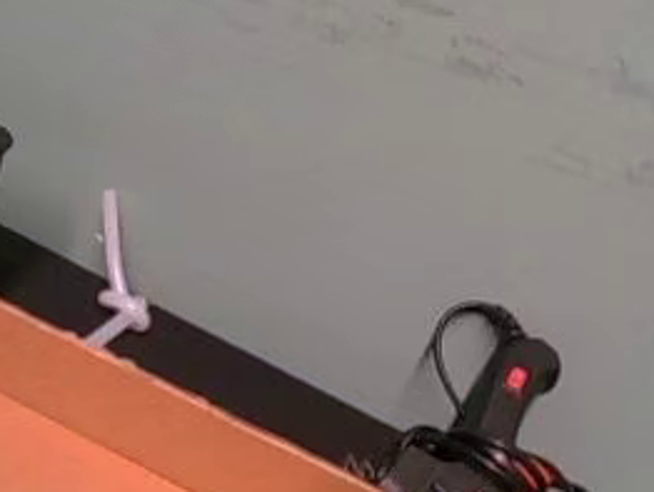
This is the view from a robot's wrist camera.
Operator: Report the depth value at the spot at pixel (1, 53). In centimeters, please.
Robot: 47.7 centimeters.
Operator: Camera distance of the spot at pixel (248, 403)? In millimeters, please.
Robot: 432 millimeters.
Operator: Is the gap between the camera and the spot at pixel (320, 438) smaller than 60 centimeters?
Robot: Yep.
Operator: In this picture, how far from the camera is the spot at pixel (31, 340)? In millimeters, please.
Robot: 374 millimeters.
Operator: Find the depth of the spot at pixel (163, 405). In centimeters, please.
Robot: 36.3 centimeters.
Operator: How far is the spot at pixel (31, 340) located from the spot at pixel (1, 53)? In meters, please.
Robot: 0.168 meters.
